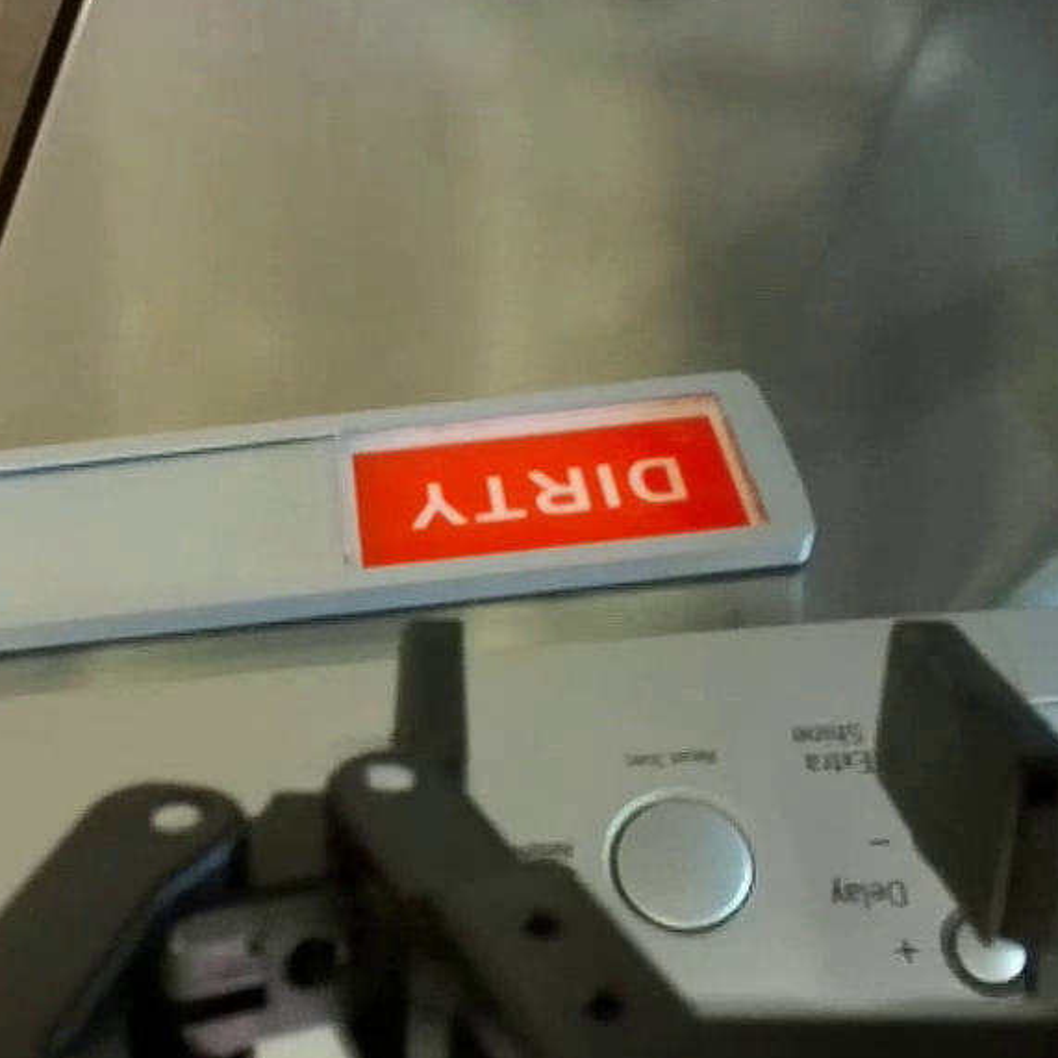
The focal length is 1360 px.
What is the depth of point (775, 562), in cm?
25.4
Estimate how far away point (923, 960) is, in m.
0.194
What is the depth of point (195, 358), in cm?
31.7
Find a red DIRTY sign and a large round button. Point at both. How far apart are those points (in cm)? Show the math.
Red DIRTY sign: pixel (556, 491), depth ≈ 26.7 cm
Large round button: pixel (682, 862), depth ≈ 20.5 cm
Gap across the image ≈ 6.1 cm
Depth gap = 26.7 - 20.5 = 6.2 cm
Distance = sqrt(gap across the image^2 + depth gap^2) = sqrt(6.1^2 + 6.2^2) = 8.7 cm
